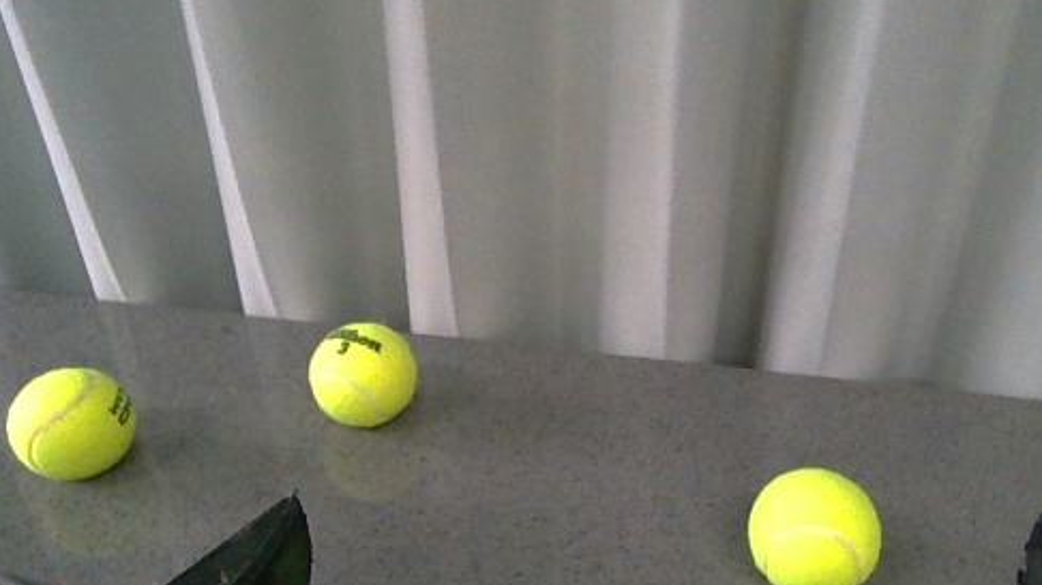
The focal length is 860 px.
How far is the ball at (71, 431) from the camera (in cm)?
51.9
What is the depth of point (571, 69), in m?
0.58
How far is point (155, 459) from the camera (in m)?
0.55
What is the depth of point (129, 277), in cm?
70.1
